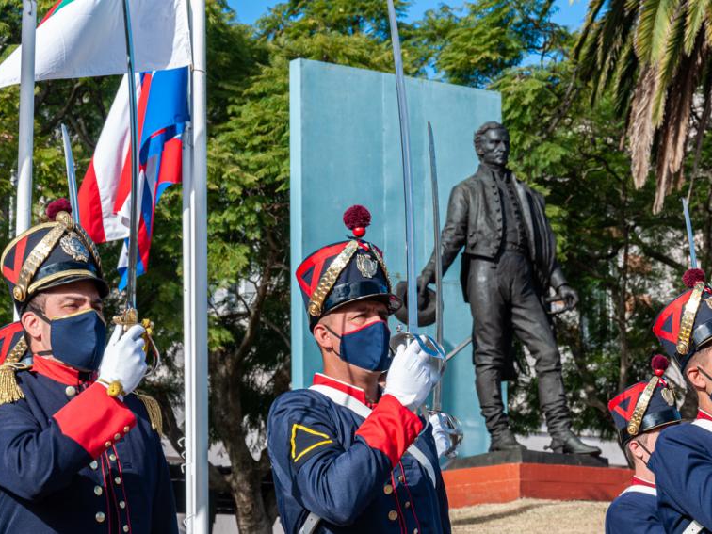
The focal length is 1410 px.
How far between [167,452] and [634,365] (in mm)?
10643

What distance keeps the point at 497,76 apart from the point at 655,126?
5.04m

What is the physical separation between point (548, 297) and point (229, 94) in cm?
974

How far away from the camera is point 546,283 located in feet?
38.3

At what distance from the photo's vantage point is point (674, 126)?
669 inches

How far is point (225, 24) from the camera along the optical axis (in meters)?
21.5

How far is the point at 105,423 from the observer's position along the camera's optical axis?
3904 mm

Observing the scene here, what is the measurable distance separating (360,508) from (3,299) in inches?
577

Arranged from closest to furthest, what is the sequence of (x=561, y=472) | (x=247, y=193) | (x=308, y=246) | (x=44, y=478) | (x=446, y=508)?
(x=44, y=478) < (x=446, y=508) < (x=561, y=472) < (x=308, y=246) < (x=247, y=193)

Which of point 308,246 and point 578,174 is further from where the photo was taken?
point 578,174

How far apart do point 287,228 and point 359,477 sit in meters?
16.9

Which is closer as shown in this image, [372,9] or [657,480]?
[657,480]

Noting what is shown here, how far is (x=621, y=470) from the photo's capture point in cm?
1113

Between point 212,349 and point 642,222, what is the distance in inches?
282

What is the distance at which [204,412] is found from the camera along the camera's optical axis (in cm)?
878

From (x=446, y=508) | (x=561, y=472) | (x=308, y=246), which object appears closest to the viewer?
(x=446, y=508)

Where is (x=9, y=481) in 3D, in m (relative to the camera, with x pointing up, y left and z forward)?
(-0.59, 0.95, 3.90)

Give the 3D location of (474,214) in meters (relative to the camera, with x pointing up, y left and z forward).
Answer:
(0.43, -0.97, 11.52)

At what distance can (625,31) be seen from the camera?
17.8 metres

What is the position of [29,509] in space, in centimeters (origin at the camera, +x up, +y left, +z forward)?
(-69, 93, 403)

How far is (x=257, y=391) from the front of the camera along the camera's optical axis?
76.5 feet

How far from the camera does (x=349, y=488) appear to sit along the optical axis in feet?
12.9
